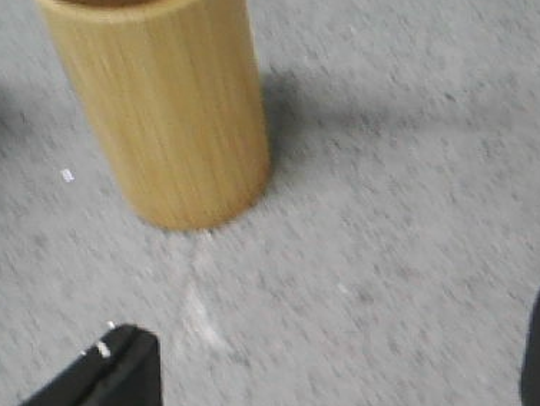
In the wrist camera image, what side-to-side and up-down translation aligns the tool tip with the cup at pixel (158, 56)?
Left: 6.6 cm; up: 2.1 cm.
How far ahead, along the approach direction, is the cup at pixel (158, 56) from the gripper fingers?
16.3 cm.
